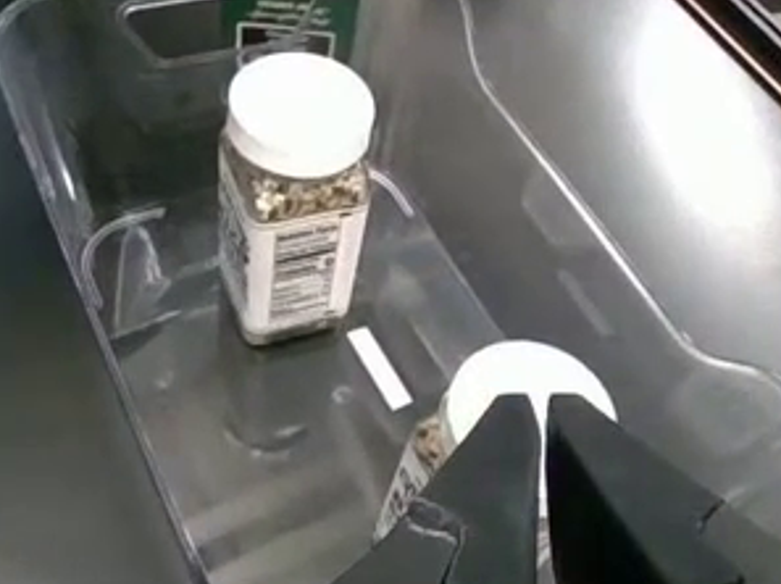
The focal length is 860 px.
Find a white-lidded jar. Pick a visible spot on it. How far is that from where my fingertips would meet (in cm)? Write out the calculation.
Where the fingertips would meet: pixel (561, 439), depth ≈ 10.9 cm
White-lidded jar: pixel (301, 101), depth ≈ 27.0 cm
Forward = object depth - fingertip depth = 27.0 - 10.9 = 16.1 cm
Right of the fingertips ≈ -6.6 cm
Down from the fingertips ≈ -7.9 cm
Straight-line distance = sqrt(forward^2 + right^2 + down^2) = sqrt(16.1^2 + (-6.6)^2 + (-7.9)^2) = 19.1 cm
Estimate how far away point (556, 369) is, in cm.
22.8
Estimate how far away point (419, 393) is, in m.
0.34
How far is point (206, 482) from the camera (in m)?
0.30
